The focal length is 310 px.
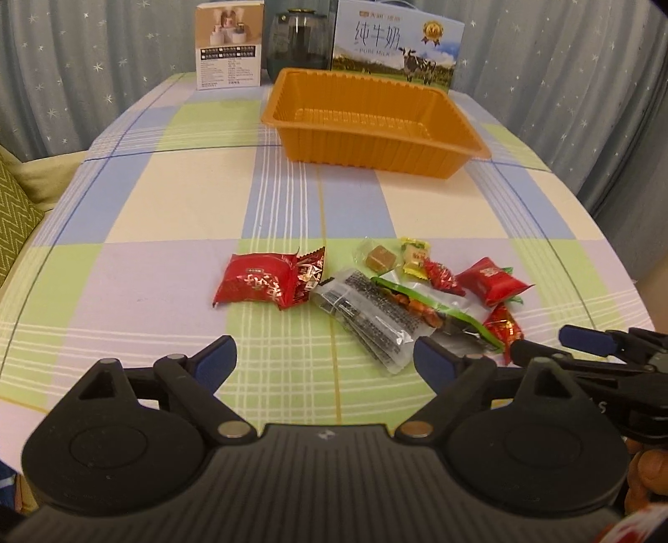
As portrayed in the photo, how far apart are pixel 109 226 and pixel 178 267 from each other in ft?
0.372

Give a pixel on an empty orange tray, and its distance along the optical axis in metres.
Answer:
(375, 121), 0.463 metres

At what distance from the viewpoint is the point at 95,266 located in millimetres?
237

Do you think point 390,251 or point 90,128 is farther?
point 90,128

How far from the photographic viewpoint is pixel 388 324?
21.0 cm

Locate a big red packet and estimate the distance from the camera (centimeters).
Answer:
(259, 282), 21.5 centimeters

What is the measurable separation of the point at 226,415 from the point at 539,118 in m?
1.313

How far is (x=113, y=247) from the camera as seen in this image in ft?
0.835

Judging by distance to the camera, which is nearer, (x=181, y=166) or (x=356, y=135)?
(x=356, y=135)

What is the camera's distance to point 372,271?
10.58 inches

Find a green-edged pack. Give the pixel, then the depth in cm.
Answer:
(434, 309), 21.7 cm

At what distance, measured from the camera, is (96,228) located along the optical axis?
267 millimetres

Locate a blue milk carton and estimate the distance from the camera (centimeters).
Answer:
(397,45), 51.2 centimeters

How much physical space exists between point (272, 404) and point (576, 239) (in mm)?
445

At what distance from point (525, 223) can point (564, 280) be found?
3.76 inches

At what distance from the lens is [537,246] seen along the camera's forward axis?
0.319m

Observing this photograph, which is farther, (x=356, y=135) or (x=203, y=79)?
(x=203, y=79)

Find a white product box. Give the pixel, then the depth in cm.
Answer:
[229, 45], 47.6 cm

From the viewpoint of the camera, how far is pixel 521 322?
244 mm

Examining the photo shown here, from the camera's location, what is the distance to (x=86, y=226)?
0.268m

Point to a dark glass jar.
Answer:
[299, 42]

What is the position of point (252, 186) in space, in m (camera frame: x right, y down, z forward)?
(-0.081, -0.087, 0.331)

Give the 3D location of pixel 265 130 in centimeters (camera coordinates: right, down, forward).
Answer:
(-8.8, -19.6, 41.9)
